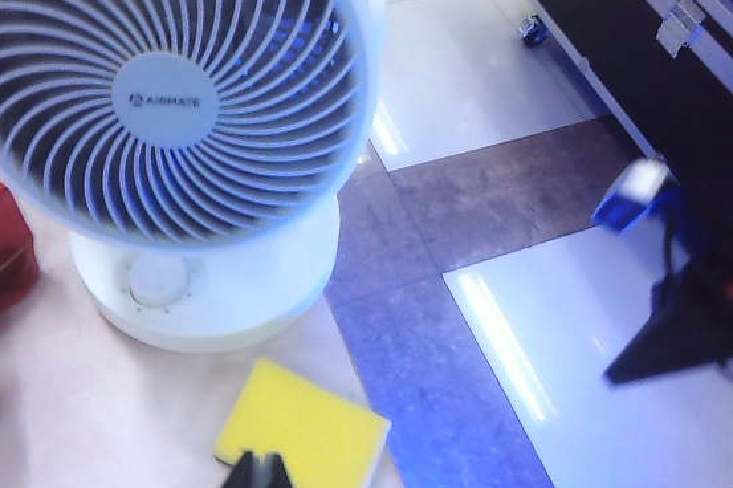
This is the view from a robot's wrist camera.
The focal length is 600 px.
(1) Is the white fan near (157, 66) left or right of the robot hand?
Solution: For the white fan near (157, 66), it's left.
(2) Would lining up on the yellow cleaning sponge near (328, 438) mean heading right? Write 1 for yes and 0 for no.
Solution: 1
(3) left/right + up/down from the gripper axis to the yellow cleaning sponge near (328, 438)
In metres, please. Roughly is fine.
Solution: Go 0.01 m to the right and 0.24 m down.
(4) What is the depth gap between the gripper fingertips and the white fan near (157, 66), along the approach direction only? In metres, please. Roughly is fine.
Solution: 0.19 m.
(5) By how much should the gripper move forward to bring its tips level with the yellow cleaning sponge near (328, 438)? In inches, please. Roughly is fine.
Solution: Something like 8 in.
